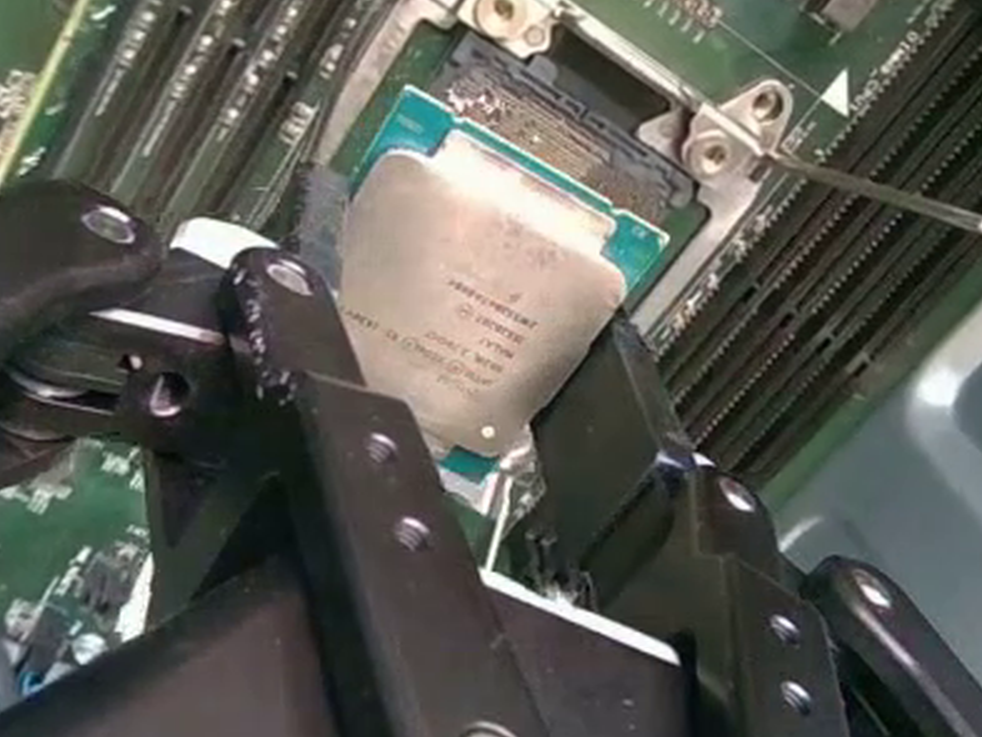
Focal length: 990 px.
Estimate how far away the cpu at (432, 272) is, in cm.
15.0
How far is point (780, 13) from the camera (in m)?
0.174
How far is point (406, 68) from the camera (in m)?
0.176
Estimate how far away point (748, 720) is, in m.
0.079
